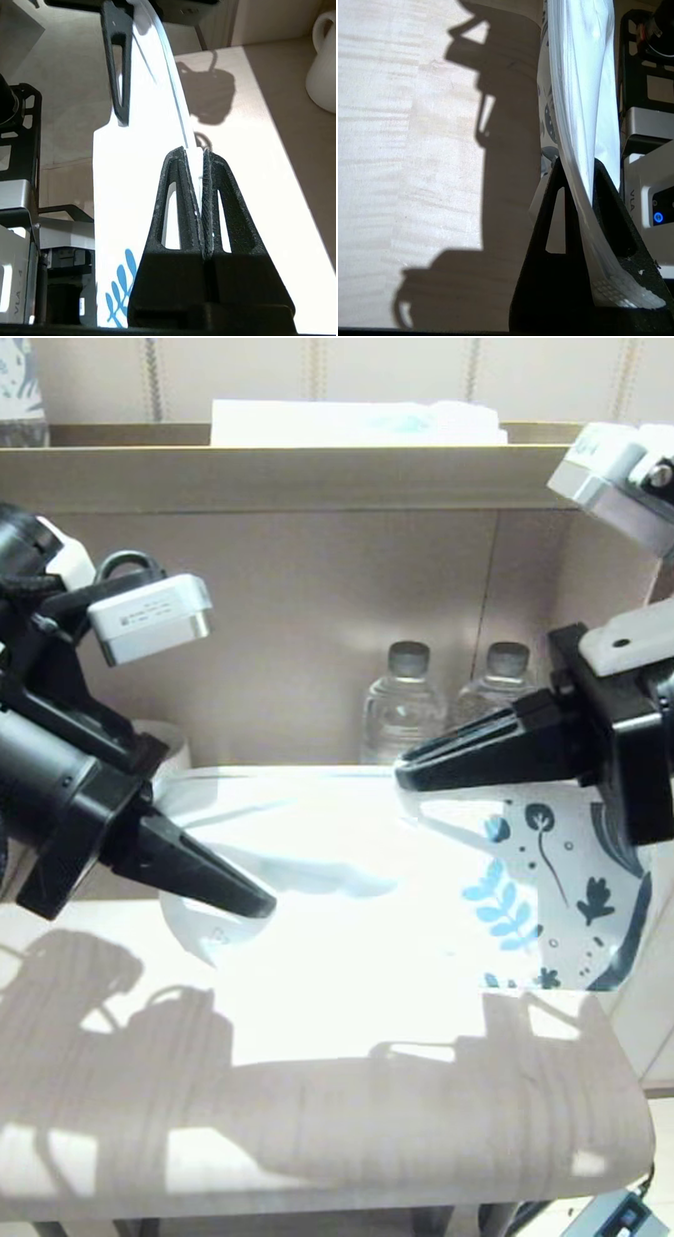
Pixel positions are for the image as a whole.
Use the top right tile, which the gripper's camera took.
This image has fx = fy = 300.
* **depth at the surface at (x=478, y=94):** 319mm
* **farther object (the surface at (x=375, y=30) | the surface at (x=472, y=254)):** the surface at (x=375, y=30)
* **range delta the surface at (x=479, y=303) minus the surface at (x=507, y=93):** -64mm
